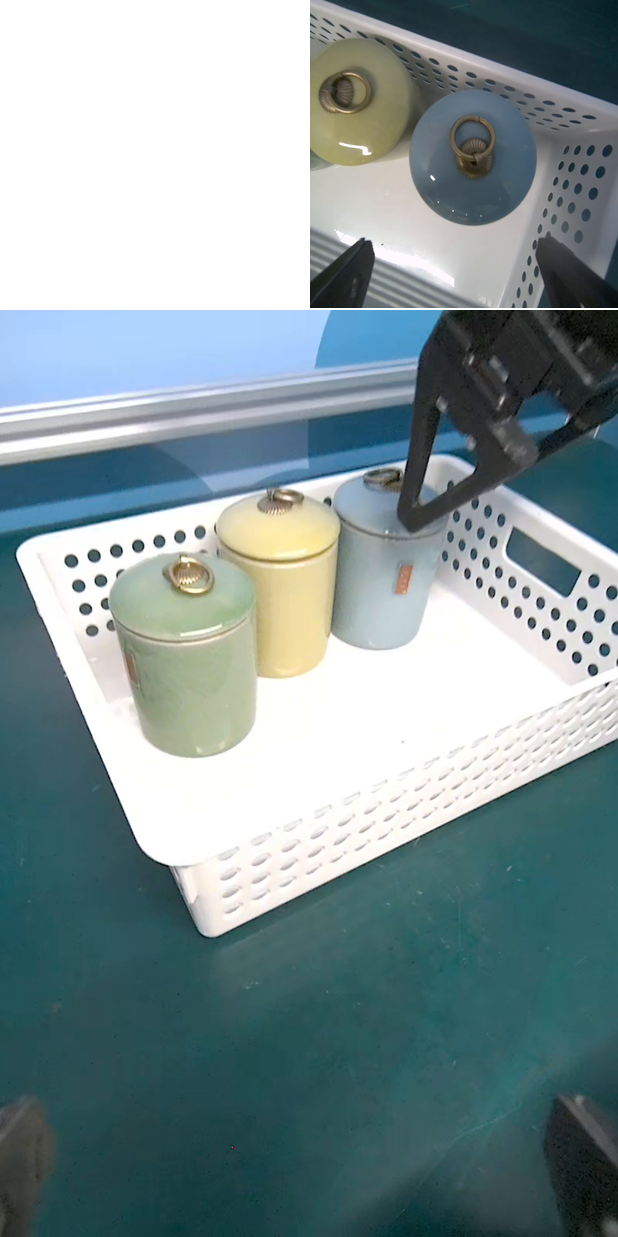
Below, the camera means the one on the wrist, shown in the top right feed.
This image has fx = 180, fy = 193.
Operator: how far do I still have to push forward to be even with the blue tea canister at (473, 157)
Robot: 2.0 centimeters ahead.
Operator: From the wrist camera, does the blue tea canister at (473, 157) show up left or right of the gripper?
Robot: Confirmed: right.
